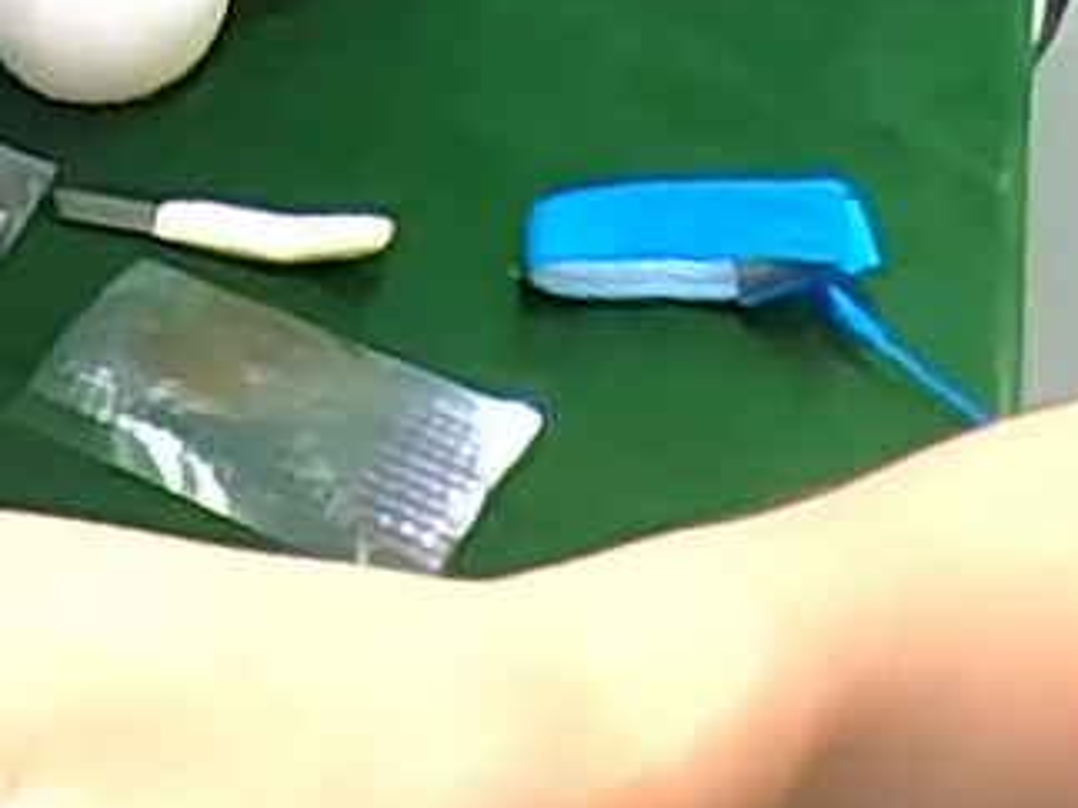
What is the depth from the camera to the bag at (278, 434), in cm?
52.6
